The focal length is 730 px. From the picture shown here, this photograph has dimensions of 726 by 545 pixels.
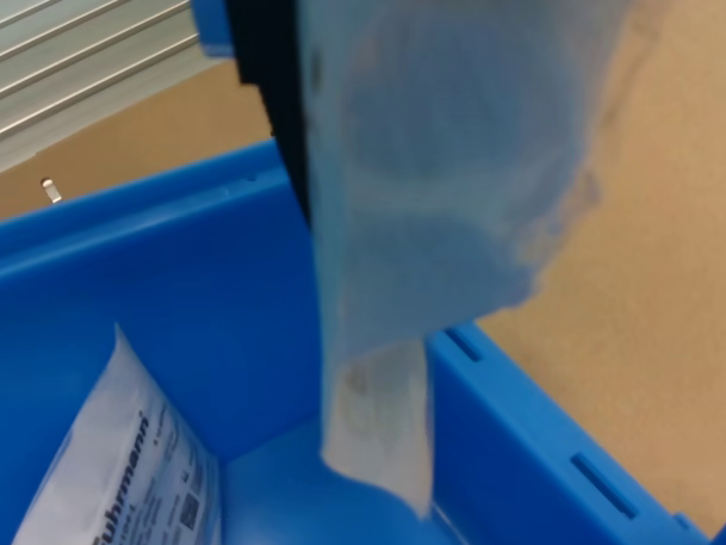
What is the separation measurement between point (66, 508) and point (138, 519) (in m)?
0.025

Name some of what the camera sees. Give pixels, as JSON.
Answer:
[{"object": "white packet", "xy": [446, 215]}]

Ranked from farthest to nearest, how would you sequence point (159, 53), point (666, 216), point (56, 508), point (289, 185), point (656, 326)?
1. point (159, 53)
2. point (666, 216)
3. point (656, 326)
4. point (289, 185)
5. point (56, 508)

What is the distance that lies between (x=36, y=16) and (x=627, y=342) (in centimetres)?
44.5

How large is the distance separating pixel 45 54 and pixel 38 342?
0.362 metres

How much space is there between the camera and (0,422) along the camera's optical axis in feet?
0.597

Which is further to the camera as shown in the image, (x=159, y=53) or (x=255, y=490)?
(x=159, y=53)

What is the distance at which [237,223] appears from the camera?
0.190m

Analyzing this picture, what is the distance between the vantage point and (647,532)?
18.5 centimetres

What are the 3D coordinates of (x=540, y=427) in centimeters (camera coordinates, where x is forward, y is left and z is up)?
(20.6, -4.9, -4.3)

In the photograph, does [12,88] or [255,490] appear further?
[12,88]

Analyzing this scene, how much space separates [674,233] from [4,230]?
25.8 centimetres

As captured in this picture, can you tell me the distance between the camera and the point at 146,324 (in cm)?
19.4

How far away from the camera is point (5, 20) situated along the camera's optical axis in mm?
512

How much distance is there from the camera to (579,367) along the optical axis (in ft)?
0.924

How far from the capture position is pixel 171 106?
420mm

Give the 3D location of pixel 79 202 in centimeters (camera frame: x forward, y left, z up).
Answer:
(17.6, 6.7, 1.7)

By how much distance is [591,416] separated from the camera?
10.58 inches
